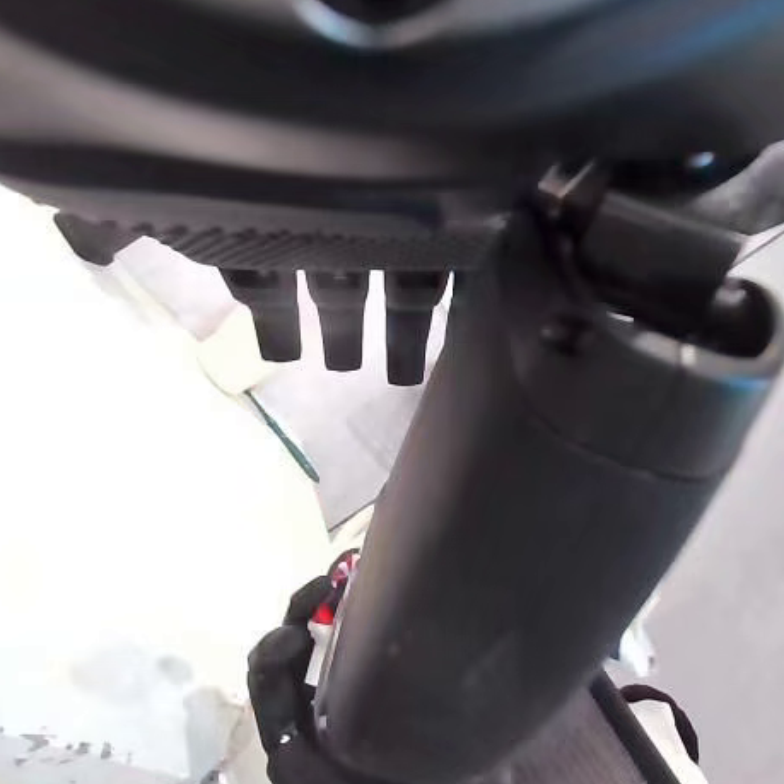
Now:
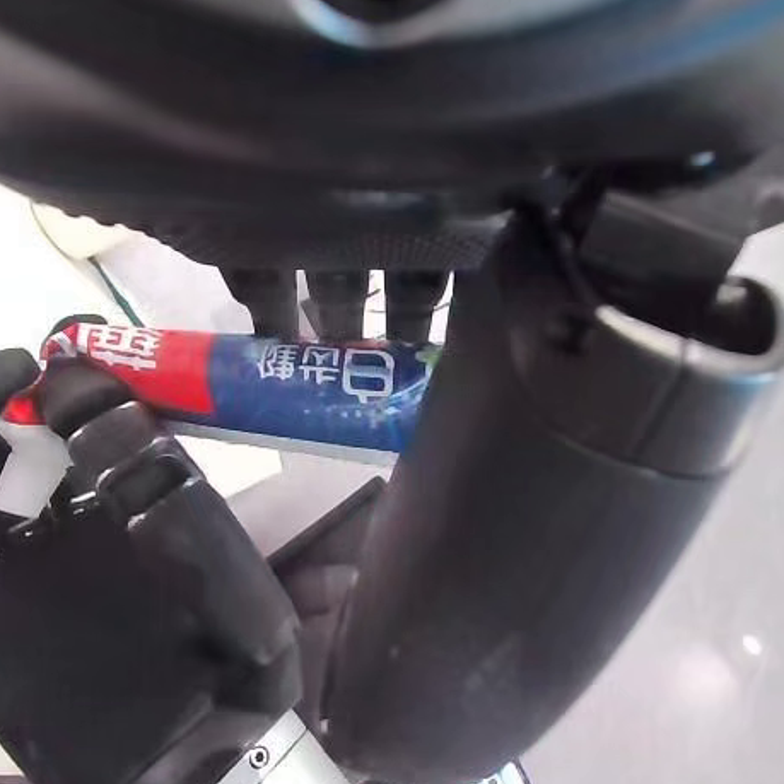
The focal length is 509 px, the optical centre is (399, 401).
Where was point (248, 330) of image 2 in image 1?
moved
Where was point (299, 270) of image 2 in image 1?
on the gripper
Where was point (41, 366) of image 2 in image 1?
moved
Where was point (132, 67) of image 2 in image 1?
on the gripper
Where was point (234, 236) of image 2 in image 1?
on the gripper
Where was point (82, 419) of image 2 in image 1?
moved
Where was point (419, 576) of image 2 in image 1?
on the gripper
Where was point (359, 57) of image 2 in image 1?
on the gripper
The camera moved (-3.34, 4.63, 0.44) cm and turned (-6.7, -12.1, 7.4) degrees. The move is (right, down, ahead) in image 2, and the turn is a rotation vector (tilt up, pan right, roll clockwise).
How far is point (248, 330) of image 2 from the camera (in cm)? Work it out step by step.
In image 1: it moved, so can't triangulate
Depth by eye ≈ 5.6 cm
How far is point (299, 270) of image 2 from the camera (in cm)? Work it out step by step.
In image 1: it moves with the camera, so can't triangulate
Depth by eye ≈ 6.2 cm
